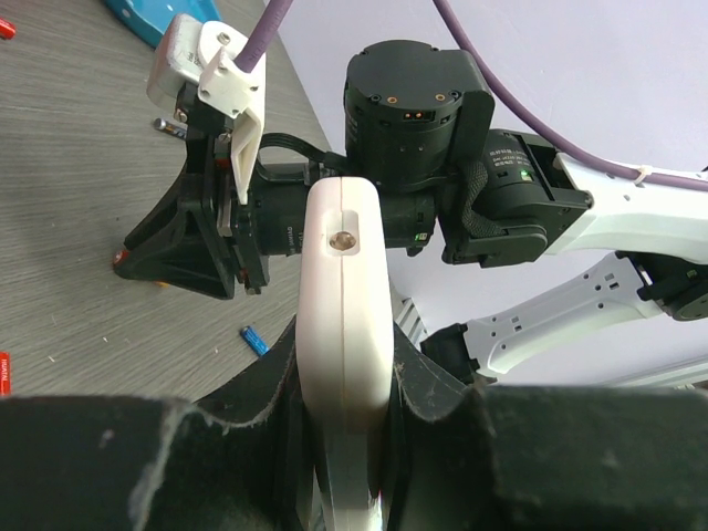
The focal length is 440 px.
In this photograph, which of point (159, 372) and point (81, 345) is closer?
point (81, 345)

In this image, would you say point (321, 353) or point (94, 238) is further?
point (94, 238)

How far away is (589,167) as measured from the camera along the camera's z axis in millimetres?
292

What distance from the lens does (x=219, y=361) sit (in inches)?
13.70

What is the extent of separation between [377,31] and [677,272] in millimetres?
641

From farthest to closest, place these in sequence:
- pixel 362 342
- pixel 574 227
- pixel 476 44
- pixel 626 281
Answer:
1. pixel 476 44
2. pixel 626 281
3. pixel 574 227
4. pixel 362 342

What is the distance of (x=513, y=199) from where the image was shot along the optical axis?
0.825 feet

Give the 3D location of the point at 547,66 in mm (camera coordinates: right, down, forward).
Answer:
(322, -337, 721)

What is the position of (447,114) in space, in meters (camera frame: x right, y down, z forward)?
(0.043, -0.071, 0.199)

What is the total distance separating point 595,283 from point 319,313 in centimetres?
43.1

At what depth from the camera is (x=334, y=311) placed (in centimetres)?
8.2

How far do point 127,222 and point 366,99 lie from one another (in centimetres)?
21.8

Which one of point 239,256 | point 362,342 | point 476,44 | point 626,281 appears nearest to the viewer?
point 362,342

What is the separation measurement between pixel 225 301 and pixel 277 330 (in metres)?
0.073

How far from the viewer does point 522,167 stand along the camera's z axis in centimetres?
26.6

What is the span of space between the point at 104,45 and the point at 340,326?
410 mm

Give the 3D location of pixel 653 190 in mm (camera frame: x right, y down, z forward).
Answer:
(207, -53, 298)

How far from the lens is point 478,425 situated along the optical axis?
0.037 m

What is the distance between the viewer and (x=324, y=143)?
80.3 centimetres

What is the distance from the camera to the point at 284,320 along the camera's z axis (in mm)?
456

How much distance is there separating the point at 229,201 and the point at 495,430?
0.208 m

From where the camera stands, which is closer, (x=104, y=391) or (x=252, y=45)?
(x=252, y=45)

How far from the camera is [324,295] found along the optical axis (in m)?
0.084
